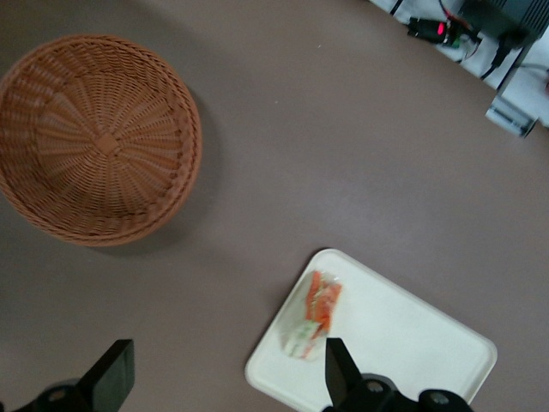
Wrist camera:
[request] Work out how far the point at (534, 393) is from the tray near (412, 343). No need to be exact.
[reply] 24 centimeters.
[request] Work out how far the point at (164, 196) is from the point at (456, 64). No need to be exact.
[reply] 52 centimeters.
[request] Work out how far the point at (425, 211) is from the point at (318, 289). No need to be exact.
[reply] 22 centimeters.
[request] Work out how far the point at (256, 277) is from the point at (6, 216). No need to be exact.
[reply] 39 centimeters.
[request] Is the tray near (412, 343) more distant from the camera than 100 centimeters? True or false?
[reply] False.
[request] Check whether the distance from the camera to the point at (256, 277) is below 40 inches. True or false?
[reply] True.
